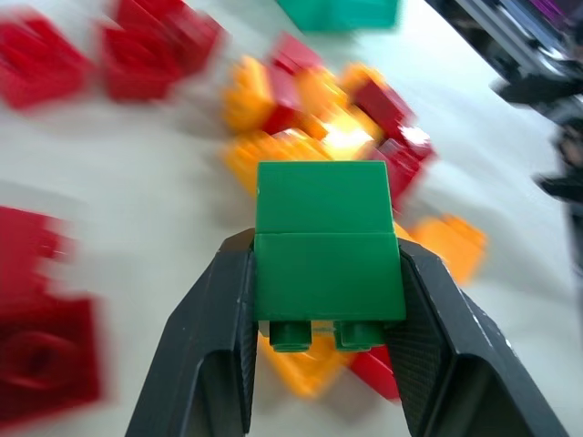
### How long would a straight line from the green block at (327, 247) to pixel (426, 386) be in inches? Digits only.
1.3

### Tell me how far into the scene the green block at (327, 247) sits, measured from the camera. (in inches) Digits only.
3.1

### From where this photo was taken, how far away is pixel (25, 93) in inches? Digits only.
5.8

